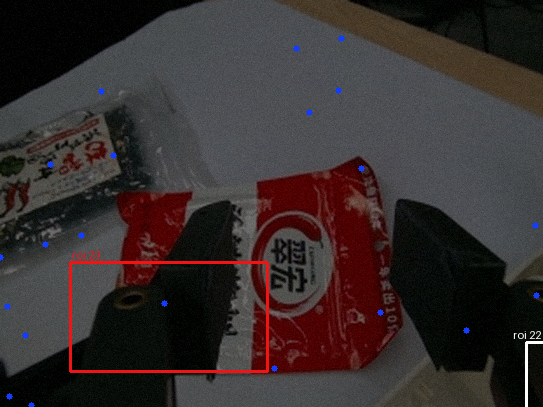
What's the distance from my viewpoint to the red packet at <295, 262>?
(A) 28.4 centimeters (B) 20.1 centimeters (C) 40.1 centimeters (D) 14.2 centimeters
(A) 28.4 centimeters
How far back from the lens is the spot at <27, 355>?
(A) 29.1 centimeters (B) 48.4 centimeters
(A) 29.1 centimeters
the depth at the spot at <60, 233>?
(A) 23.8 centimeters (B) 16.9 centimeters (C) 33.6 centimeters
(C) 33.6 centimeters
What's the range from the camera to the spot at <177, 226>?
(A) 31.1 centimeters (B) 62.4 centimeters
(A) 31.1 centimeters
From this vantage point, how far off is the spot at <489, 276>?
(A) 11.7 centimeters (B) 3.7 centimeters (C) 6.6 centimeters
(C) 6.6 centimeters
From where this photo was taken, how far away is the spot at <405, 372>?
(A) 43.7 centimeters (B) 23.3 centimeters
(B) 23.3 centimeters
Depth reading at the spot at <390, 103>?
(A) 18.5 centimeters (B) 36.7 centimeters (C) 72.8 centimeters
(B) 36.7 centimeters
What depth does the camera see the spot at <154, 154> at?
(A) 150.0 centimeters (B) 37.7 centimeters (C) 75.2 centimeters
(B) 37.7 centimeters
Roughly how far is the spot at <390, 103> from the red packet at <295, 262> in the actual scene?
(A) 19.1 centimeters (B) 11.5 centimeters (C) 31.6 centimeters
(A) 19.1 centimeters
